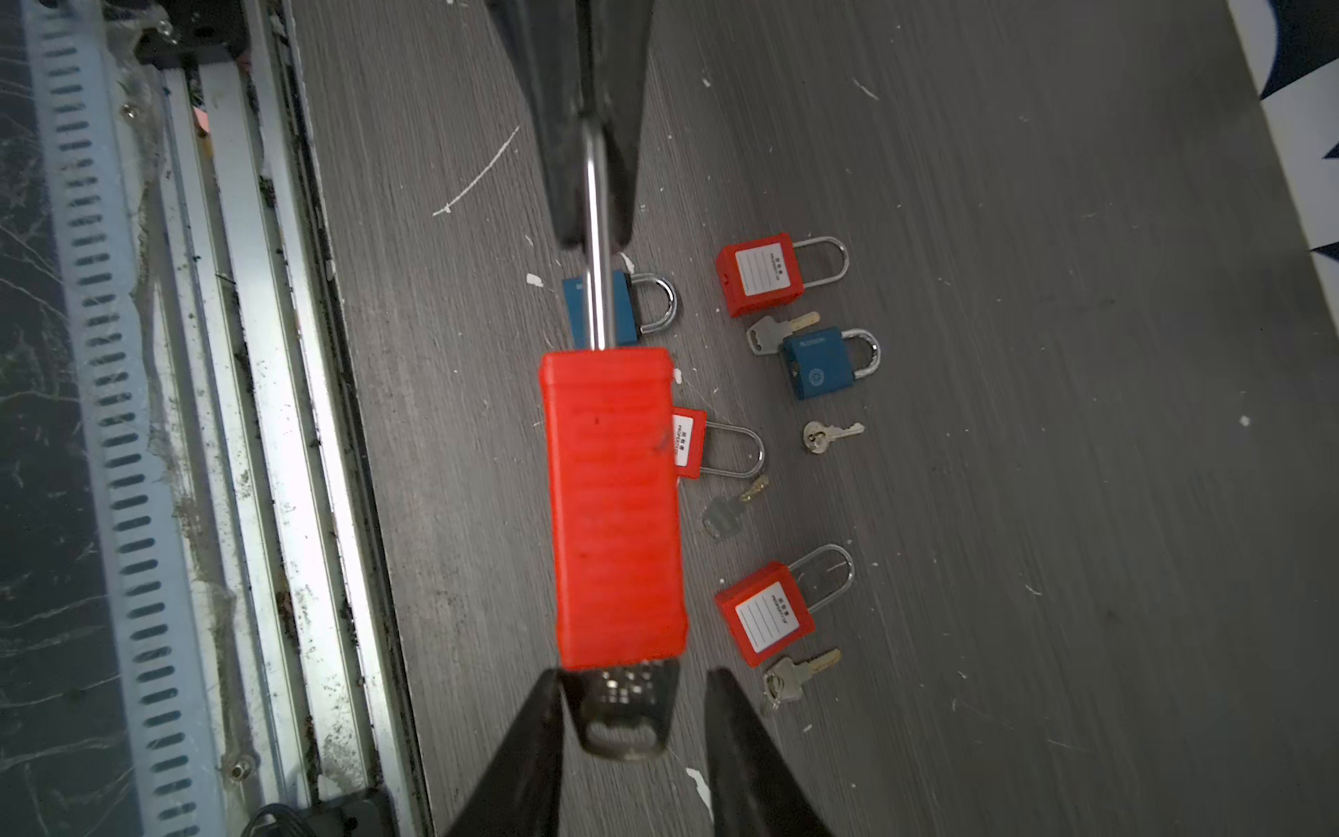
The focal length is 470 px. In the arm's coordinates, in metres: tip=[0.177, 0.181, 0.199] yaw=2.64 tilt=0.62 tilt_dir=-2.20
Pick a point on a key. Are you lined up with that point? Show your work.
Key: pixel (623, 725)
Spot straight below the gripper: (634, 690)
Gap right in the image ≈ -0.004 m
Gap up in the image ≈ -0.002 m
Image right, in the arm's axes = (cos(yaw), sin(yaw)) = (cos(2.64), sin(2.64)) = (-0.877, 0.481)
Image up, in the arm's axes = (-sin(yaw), cos(yaw)) = (-0.481, -0.877)
Move = gap right × image right + gap up × image up = -0.004 × (-0.877, 0.481) + (-0.002) × (-0.481, -0.877) = (0.004, 0.000) m
Goal = tip + move = (0.177, 0.181) + (0.004, 0.000) = (0.181, 0.181) m
Distance to move = √(0.004² + 0.000²) = 0.004 m
Lined up (within 0.02 m)? 0.004 < 0.02, so yes
